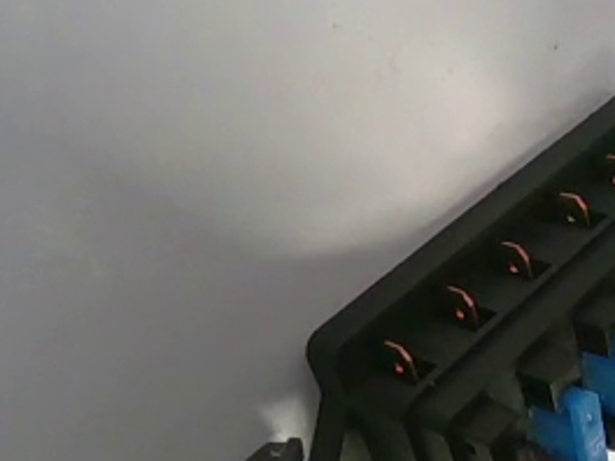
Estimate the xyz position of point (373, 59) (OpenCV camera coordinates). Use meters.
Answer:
(0.011, -0.026, 0.144)

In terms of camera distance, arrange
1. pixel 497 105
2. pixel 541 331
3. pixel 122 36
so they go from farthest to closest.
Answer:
pixel 497 105, pixel 541 331, pixel 122 36

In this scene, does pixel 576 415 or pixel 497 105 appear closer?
pixel 576 415

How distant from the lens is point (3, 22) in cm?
11.0

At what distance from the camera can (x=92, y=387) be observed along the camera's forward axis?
0.12 meters

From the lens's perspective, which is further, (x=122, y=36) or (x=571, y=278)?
(x=571, y=278)

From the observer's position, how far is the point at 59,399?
12.2 centimetres

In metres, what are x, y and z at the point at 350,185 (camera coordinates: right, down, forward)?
(0.007, -0.007, 0.146)

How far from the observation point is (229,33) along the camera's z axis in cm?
12.8

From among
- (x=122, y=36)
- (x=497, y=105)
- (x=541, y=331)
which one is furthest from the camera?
(x=497, y=105)

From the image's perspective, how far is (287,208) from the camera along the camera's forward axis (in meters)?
0.14

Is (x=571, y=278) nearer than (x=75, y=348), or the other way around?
(x=75, y=348)

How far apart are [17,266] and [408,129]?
0.219 ft

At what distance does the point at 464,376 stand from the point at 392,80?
1.89 inches

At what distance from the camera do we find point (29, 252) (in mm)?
116

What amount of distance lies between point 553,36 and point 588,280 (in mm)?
48

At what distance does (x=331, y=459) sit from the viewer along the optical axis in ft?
0.47

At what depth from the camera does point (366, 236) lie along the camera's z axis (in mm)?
150

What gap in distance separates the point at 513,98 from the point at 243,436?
77mm

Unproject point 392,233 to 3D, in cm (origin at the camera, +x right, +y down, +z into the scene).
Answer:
(1.5, 0.1, 15.4)

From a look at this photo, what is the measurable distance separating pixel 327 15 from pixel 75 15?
0.04 meters

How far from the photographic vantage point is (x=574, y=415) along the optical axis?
0.450 ft
